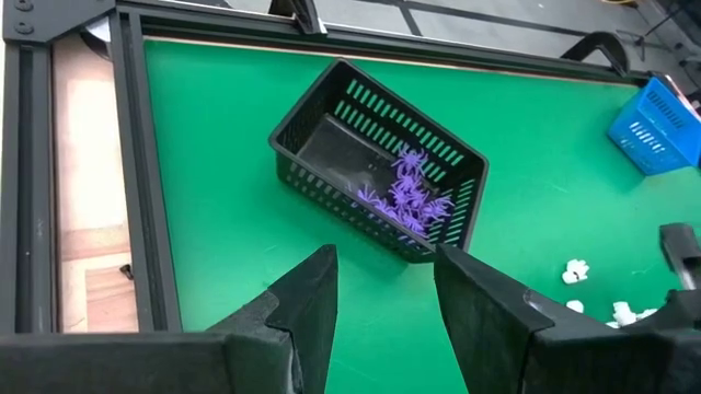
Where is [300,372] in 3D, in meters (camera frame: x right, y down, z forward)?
(-0.010, 0.031, 0.064)

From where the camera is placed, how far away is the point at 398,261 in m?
0.280

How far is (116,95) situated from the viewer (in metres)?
0.224

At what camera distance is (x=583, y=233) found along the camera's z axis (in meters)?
0.405

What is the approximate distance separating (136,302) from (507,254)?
0.303m

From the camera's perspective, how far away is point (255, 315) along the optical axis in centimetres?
6.4

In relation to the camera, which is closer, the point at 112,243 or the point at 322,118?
the point at 112,243

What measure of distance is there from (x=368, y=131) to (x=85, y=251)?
0.713 feet

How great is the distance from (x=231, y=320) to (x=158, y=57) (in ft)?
0.896

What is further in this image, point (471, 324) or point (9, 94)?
point (9, 94)

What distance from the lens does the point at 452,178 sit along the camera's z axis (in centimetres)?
31.2

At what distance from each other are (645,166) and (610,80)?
20.0 cm

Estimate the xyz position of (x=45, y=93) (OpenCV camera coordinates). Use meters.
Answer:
(-0.180, -0.063, 0.205)

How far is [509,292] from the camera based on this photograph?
0.238 feet

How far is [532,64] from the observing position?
0.518m

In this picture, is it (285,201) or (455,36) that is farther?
(455,36)

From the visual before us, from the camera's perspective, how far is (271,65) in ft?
1.026
